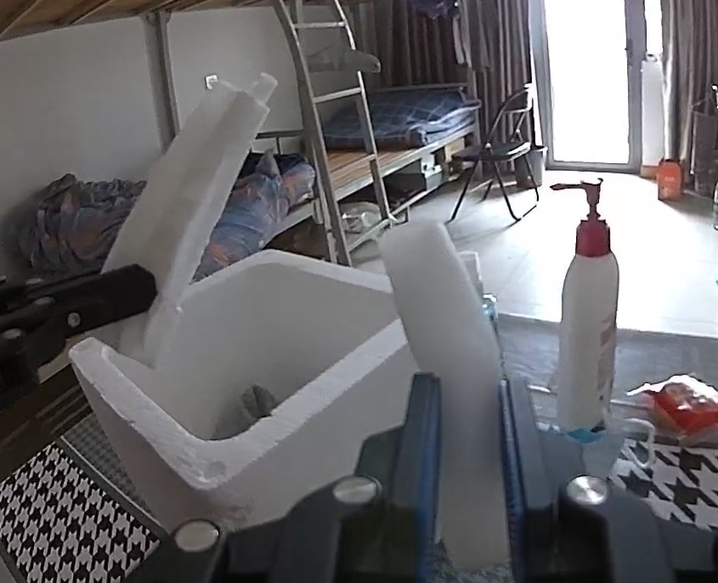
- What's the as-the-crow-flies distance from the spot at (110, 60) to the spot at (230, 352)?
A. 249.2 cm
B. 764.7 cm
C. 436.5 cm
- A. 249.2 cm
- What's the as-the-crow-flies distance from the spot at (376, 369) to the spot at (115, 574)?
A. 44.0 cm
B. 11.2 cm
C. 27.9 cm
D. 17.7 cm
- C. 27.9 cm
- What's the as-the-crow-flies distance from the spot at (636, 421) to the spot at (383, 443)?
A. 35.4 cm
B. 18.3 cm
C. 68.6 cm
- A. 35.4 cm
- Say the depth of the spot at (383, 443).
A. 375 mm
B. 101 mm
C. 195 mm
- B. 101 mm
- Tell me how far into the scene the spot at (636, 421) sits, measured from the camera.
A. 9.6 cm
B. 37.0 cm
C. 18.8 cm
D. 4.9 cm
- B. 37.0 cm
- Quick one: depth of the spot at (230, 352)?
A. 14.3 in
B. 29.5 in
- A. 14.3 in
